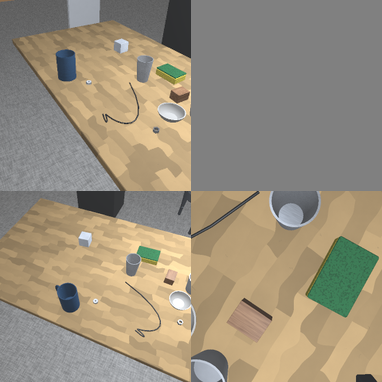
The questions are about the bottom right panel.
Given the gripper's current pointing direction, how far ahead of the fingertips is the block at 249,320? Tell me briefly.
0.254 m ahead.
What's the image-vertical offset of the sponge at 342,276 from the gripper's line in the wrist camera? Answer in a sentence.
That's 0.039 m up, gripper frame.
You're trying to reach the sponge at 342,276. Move left or right? Tell me briefly.
Easy: right.
Is the gripper currently to the right of the block at 249,320, so that it must move left? True or false?
true
If we only count the gripper's forward direction, how far is the sponge at 342,276 from the fingertips? Tell me briefly.
Around 0.258 m forward.
